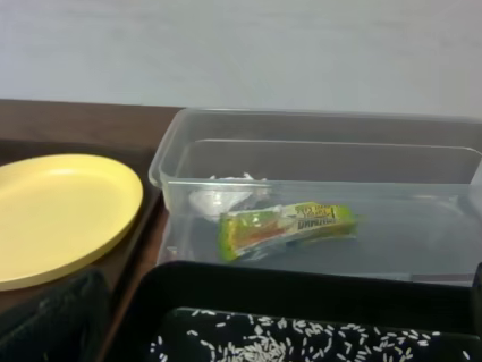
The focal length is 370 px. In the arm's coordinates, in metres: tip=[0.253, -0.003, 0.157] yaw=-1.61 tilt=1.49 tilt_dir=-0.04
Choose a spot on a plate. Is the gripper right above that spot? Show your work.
Plate: at (34, 217)
Where the gripper would land: below the picture
Gap right in the picture ≈ -0.236 m
Gap up in the picture ≈ 0.215 m
Picture right, in the arm's axes = (cos(yaw), sin(yaw)) = (cos(-1.61), sin(-1.61)) = (-0.039, -0.999)
Picture up, in the arm's axes = (-sin(yaw), cos(yaw)) = (0.999, -0.039)
Move = gap right · picture right + gap up · picture up = -0.236 · (-0.039, -0.999) + 0.215 · (0.999, -0.039) = (0.224, 0.227) m
Goal = tip + move = (0.253, -0.003) + (0.224, 0.227) = (0.477, 0.224) m
Length of the move = √(0.224² + 0.227²) = 0.319 m
Lined up (within 0.02 m)? 0.319 ≥ 0.02, so no
